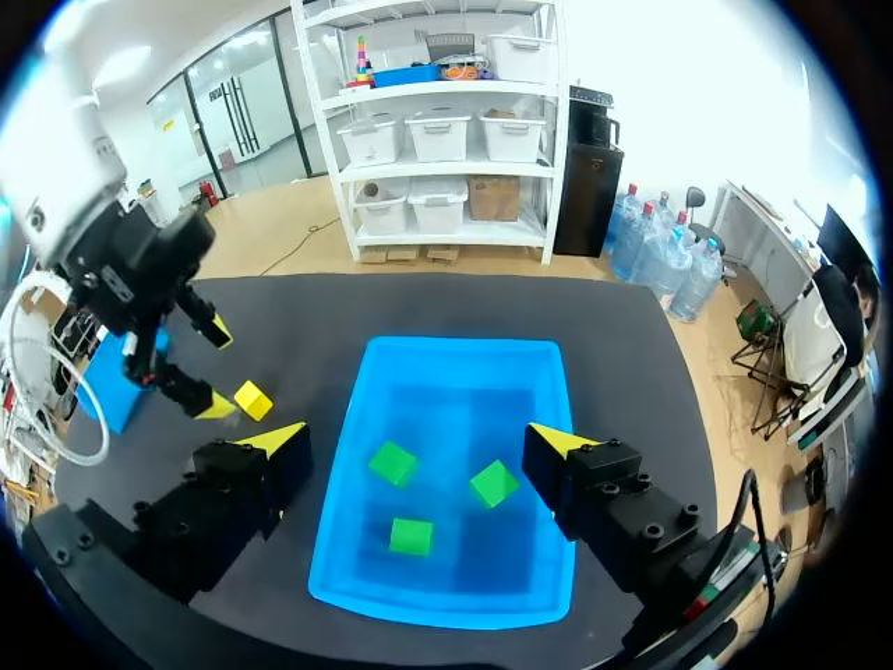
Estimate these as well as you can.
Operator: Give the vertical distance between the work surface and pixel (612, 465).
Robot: 16.6 cm.
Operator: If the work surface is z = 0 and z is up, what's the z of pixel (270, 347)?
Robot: 0.0 cm.
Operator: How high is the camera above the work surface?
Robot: 27.2 cm.
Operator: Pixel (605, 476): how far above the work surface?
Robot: 16.4 cm.
